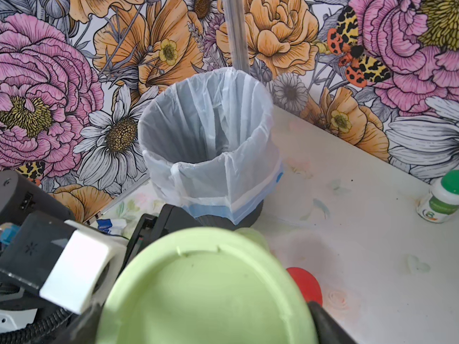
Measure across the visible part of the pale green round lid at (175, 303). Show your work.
Actual size: about 6.5 cm
Edges: (105, 303), (305, 303)
Size in the image = 305 - 105 = 200 px
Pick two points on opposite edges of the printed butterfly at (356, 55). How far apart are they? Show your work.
Actual size: about 13.7 cm
Edges: (337, 23), (373, 83)
Size in the image = sqrt((373 - 337)^2 + (83 - 23)^2) = 70 px
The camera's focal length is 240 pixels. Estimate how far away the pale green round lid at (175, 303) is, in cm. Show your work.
Distance = focal length * actual size / size in the image = 240 * 6.5 / 200 = 7.8 cm
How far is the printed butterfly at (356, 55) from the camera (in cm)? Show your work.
Distance = focal length * actual size / size in the image = 240 * 13.7 / 70 = 47.0 cm
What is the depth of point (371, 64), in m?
0.480
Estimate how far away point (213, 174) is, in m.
0.344
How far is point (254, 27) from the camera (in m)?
0.675
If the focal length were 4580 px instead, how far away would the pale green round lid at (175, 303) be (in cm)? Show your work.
Distance = focal length * actual size / size in the image = 4580 * 6.5 / 200 = 148.8 cm
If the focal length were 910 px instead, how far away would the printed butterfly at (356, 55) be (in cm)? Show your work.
Distance = focal length * actual size / size in the image = 910 * 13.7 / 70 = 178.1 cm
